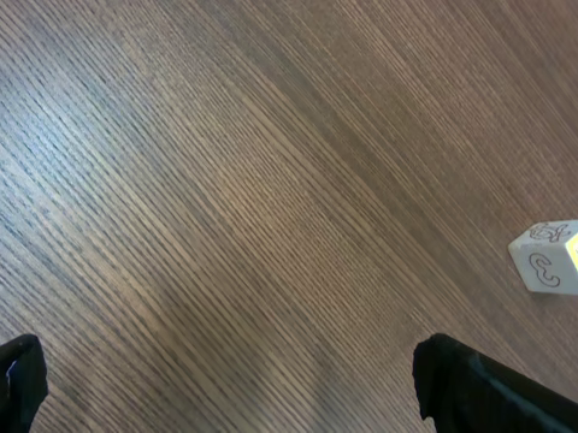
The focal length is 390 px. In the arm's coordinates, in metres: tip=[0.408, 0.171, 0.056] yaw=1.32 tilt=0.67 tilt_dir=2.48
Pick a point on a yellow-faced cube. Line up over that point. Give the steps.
Yellow-faced cube: pixel (564, 255)
Where the gripper would land: (183, 322)
Gap right in the image ≈ 0.186 m
Gap up in the image ≈ 0.031 m
Image right, in the arm's axes = (cos(yaw), sin(yaw)) = (cos(1.32), sin(1.32)) = (0.248, 0.969)
Image up, in the arm's axes = (-sin(yaw), cos(yaw)) = (-0.969, 0.248)
Move = gap right * image right + gap up * image up = 0.186 * (0.248, 0.969) + 0.031 * (-0.969, 0.248) = (0.016, 0.188) m
New position = tip + move = (0.408, 0.171) + (0.016, 0.188) = (0.424, 0.359) m
Distance to move = sqrt(0.016^2 + 0.188^2) = 0.189 m
Already lined up (within 0.02 m)? 0.189 >= 0.02, so no
